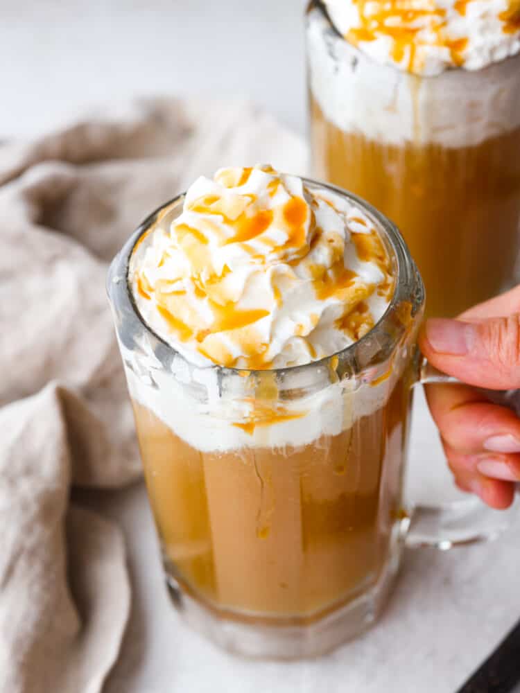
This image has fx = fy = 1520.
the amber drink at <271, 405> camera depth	42 centimeters
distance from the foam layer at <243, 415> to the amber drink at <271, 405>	1 centimeter
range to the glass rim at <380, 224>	46 centimeters
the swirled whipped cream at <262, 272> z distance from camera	42 centimeters
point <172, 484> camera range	47 centimeters
